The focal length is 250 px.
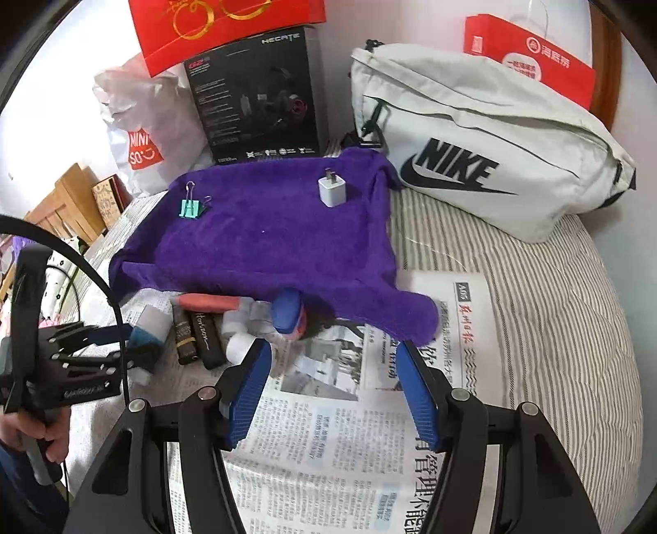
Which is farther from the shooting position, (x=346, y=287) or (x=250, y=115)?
(x=250, y=115)

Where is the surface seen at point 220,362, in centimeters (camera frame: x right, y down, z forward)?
(-9.4, 6.9, 18.8)

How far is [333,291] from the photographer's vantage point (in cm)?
18.9

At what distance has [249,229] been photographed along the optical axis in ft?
0.94

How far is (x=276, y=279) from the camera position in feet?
0.65

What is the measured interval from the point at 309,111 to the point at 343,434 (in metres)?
0.41

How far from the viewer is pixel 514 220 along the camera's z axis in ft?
0.77

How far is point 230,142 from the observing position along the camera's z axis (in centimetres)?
37.5

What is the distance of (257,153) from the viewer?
392mm

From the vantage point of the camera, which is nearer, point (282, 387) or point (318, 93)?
point (282, 387)

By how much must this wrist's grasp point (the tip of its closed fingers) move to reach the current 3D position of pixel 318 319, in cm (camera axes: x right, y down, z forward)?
(-1.4, -0.3, 8.5)

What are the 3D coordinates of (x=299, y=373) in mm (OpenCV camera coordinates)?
(-27, 73, 186)

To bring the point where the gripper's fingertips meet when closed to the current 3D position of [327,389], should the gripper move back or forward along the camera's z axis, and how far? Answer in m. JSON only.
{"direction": "forward", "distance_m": 0.048}

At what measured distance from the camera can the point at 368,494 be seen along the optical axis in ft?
0.39

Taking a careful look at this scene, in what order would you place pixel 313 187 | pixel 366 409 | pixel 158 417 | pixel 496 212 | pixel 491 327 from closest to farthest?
pixel 158 417
pixel 366 409
pixel 491 327
pixel 496 212
pixel 313 187

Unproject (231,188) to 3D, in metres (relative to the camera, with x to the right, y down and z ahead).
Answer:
(-0.157, -0.139, 0.346)

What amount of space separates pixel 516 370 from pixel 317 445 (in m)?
0.17

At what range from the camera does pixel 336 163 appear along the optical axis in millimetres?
311

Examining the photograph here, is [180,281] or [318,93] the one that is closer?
[180,281]

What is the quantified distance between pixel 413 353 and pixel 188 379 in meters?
0.19

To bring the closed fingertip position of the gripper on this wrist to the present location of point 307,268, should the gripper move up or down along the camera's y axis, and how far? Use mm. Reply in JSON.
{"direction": "up", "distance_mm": 47}

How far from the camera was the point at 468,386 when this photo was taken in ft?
0.53

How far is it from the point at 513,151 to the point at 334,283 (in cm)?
22.9

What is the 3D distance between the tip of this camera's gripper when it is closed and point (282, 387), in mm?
80

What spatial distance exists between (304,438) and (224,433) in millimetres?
115

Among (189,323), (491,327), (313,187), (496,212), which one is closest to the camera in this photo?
(491,327)
